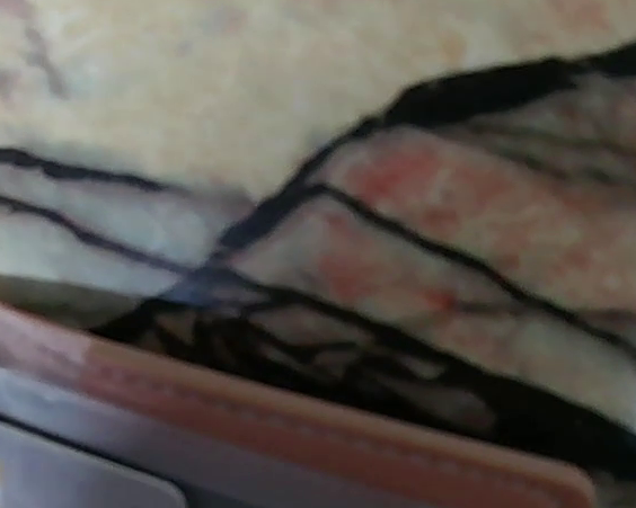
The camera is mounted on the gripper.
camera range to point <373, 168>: 7 cm
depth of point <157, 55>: 8 cm
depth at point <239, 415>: 8 cm
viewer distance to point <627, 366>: 7 cm
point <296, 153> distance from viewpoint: 8 cm
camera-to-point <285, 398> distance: 8 cm
